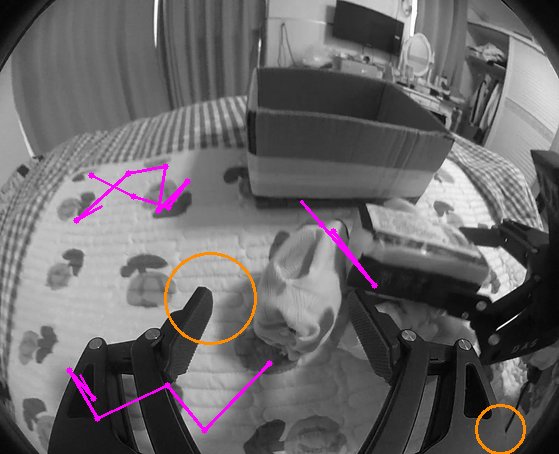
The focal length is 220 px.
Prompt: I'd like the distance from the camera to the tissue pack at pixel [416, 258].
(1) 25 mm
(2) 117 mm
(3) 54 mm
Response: (2)

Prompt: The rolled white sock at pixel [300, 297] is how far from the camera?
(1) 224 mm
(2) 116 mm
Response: (2)

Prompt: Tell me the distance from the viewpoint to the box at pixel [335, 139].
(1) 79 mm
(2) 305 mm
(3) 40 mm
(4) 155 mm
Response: (4)

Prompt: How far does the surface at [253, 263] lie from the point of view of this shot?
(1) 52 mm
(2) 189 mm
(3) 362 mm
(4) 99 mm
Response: (2)

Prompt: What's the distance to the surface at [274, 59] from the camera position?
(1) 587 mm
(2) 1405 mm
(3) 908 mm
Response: (2)

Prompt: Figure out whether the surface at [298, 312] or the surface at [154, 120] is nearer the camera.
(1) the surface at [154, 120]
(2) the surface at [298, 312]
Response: (2)

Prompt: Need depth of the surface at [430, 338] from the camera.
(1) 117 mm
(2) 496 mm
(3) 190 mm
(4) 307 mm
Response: (1)

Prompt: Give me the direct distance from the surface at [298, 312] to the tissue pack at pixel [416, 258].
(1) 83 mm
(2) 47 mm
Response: (1)

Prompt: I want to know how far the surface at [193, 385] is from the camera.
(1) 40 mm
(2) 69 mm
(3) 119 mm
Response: (3)

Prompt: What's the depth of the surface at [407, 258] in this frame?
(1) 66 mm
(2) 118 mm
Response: (2)

